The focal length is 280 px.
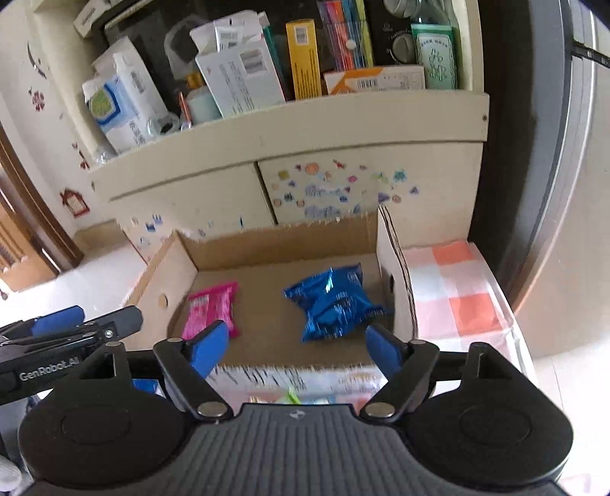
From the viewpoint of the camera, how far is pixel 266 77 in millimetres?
239

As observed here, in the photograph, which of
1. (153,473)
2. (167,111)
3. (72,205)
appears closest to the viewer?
(153,473)

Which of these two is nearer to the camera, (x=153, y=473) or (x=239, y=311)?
(x=153, y=473)

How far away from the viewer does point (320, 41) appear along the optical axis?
0.258m

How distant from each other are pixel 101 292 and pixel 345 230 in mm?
1008

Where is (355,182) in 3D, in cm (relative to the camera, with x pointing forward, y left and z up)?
(31.2, -6.5, 9.0)

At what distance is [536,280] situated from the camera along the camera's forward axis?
0.846ft

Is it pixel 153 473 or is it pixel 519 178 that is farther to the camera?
pixel 519 178

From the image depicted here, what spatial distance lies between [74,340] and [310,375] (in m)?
0.167

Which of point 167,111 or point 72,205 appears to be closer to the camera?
point 167,111

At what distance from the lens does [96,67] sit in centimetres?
26.2

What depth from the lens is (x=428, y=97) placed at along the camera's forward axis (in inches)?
9.02

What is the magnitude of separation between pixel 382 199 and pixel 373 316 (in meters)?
0.143

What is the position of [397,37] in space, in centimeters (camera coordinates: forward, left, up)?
(24.4, -11.8, 26.4)

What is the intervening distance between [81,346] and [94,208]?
122.1 cm

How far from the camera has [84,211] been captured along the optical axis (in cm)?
101.7

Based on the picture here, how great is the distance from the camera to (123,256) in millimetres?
1033

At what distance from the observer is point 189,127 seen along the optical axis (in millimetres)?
292

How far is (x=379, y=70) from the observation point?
243 mm

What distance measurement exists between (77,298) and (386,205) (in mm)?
1215

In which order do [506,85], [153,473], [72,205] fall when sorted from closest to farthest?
[153,473] → [506,85] → [72,205]

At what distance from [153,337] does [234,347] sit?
99 mm

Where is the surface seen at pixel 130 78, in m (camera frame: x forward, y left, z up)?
(0.259, 0.213, 0.233)
